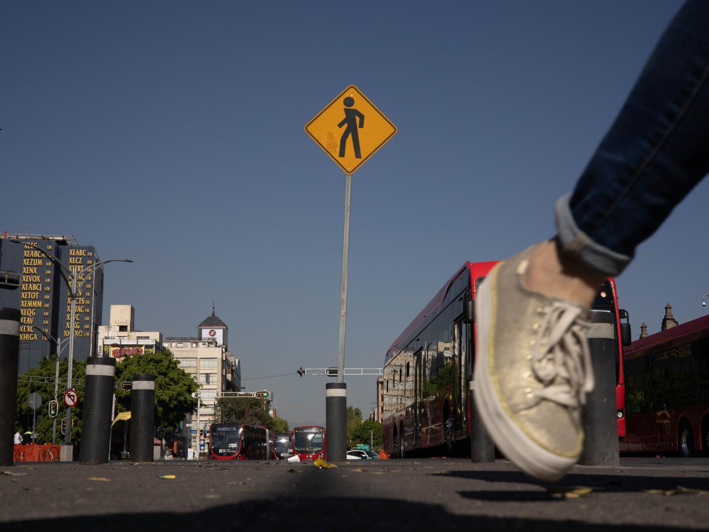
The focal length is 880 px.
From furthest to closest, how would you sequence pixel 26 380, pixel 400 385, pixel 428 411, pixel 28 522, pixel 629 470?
pixel 26 380, pixel 400 385, pixel 428 411, pixel 629 470, pixel 28 522

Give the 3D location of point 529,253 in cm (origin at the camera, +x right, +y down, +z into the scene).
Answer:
(58, -4, 294)

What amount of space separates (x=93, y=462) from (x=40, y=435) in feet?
203

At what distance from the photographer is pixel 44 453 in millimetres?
28461

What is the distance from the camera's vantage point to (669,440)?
22211 millimetres

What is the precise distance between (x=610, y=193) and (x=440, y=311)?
1577 cm

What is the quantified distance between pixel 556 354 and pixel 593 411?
541 centimetres

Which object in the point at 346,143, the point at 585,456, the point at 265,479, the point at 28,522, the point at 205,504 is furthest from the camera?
the point at 346,143

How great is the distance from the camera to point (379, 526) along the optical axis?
203 cm

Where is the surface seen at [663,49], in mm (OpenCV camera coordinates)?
(838, -587, 2393)

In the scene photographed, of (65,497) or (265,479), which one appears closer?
(65,497)

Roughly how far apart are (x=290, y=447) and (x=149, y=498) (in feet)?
217

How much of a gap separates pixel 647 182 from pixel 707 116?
0.76ft

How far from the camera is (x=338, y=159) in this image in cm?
1036

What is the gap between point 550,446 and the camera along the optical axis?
2.62 m

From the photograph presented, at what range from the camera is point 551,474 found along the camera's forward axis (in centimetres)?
266

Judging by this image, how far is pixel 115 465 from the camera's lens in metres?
7.77

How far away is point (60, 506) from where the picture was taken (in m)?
2.57

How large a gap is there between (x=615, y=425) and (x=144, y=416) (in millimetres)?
6217

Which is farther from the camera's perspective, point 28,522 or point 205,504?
point 205,504

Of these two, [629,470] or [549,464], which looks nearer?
[549,464]

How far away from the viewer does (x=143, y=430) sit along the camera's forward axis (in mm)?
11420

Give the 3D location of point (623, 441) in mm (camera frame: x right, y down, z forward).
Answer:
(7833, 5099, 25616)
